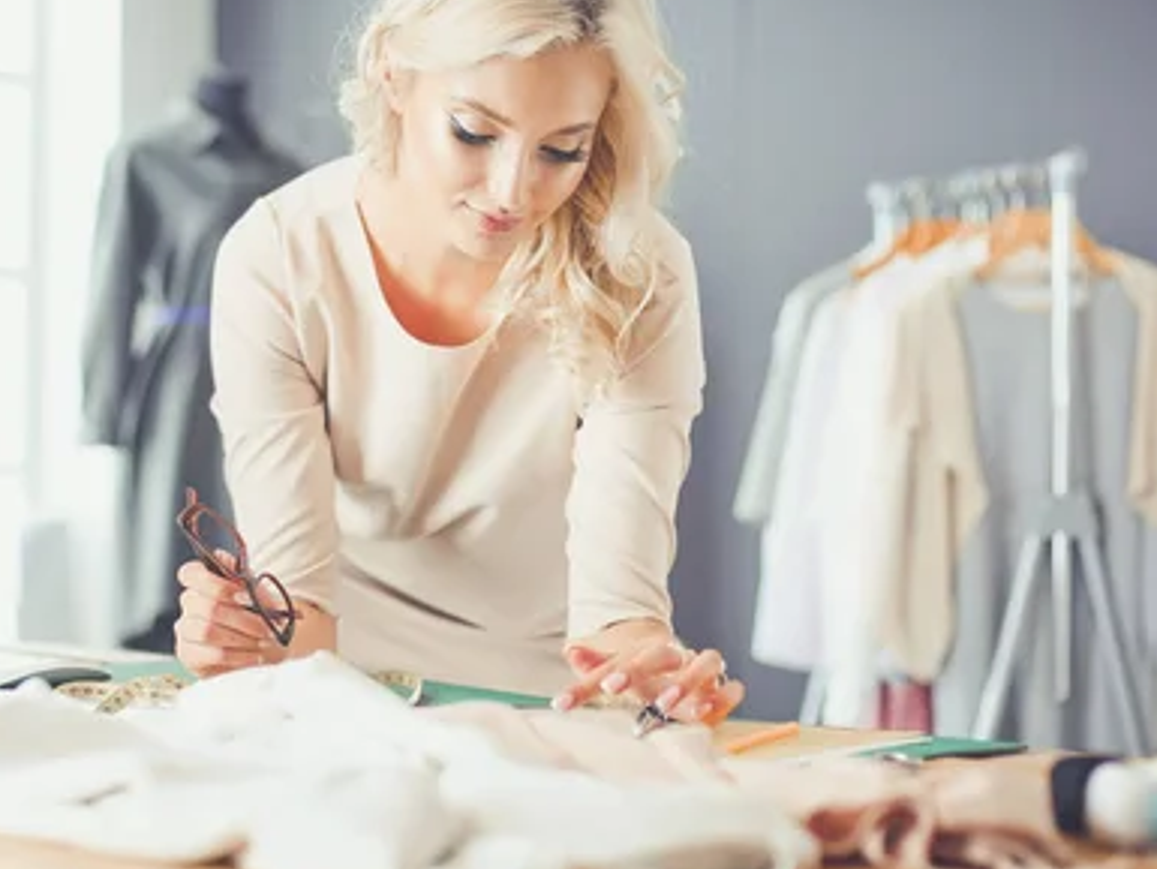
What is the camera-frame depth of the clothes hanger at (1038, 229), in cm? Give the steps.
Opposite edges: (979, 270), (1115, 269)
Real span across the line of sight ≈ 19.1 cm
Span in pixels = √((1115 - 979)² + (270 - 269)²) = 136 px
Focal length ≈ 1730 px
Depth = focal length × real span / span in pixels = 1730 × 19.1 / 136 = 243.0 cm
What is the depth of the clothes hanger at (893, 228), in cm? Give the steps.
Opposite edges: (937, 181), (857, 275)
Real span across the line of sight ≈ 17.9 cm
Span in pixels = √((937 - 857)² + (275 - 181)²) = 123 px
Depth = focal length × real span / span in pixels = 1730 × 17.9 / 123 = 251.8 cm
